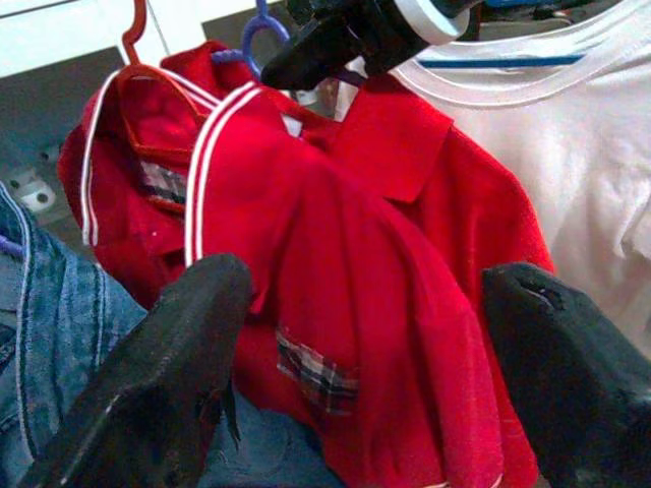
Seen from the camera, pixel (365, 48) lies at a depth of 0.22m.
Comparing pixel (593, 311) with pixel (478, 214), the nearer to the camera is pixel (593, 311).
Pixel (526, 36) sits 0.37m from the camera.
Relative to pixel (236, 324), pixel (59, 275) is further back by 0.09m.
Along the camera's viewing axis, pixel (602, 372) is 0.06m out.
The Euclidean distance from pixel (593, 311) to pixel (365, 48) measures 0.19m.
